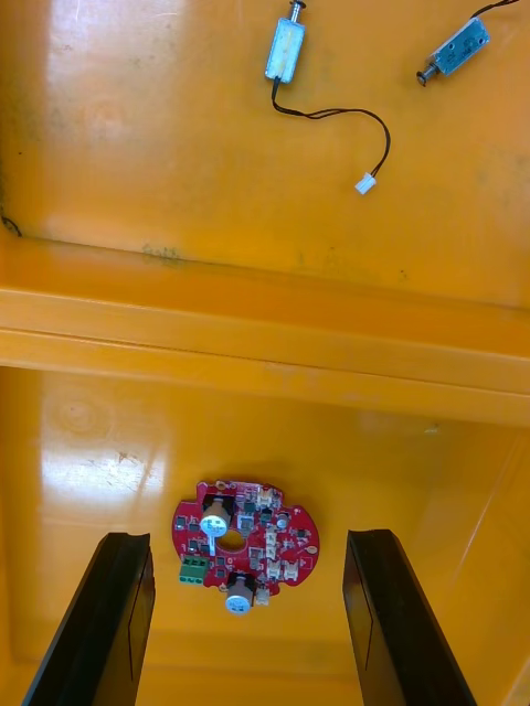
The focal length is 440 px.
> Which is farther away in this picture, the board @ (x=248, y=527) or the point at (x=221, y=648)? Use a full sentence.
Seen from the camera, of the board @ (x=248, y=527) and the point at (x=221, y=648) the further one is the point at (x=221, y=648).
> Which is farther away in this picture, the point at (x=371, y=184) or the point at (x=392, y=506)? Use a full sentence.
Seen from the camera, of the point at (x=371, y=184) and the point at (x=392, y=506) the further one is the point at (x=392, y=506).
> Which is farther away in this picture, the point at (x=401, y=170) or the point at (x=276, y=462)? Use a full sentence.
Seen from the camera, of the point at (x=401, y=170) and the point at (x=276, y=462) the further one is the point at (x=276, y=462).
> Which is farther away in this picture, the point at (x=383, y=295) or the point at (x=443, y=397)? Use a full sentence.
Seen from the camera, of the point at (x=383, y=295) and the point at (x=443, y=397) the further one is the point at (x=383, y=295).
